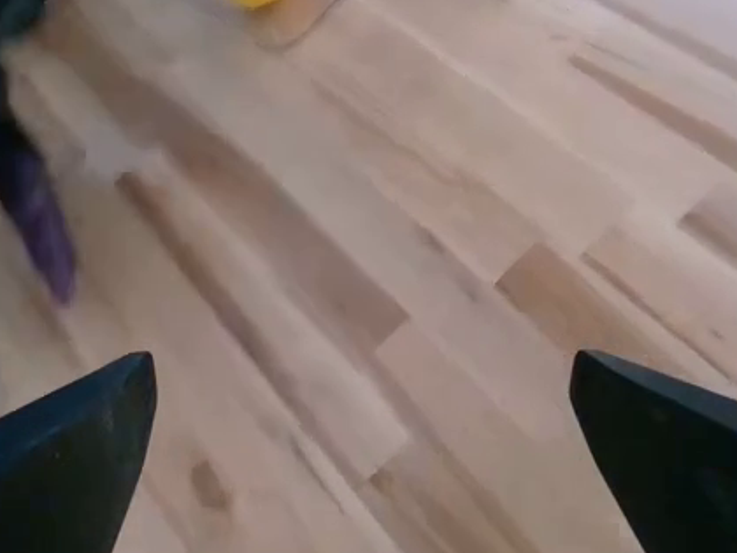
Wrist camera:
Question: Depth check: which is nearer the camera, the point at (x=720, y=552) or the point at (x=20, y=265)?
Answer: the point at (x=720, y=552)

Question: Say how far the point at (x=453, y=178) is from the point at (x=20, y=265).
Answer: 0.318 metres

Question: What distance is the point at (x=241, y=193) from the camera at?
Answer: 0.382 metres

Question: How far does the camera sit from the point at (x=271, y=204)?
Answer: 0.374 metres

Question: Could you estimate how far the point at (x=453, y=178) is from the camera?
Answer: 0.353 metres

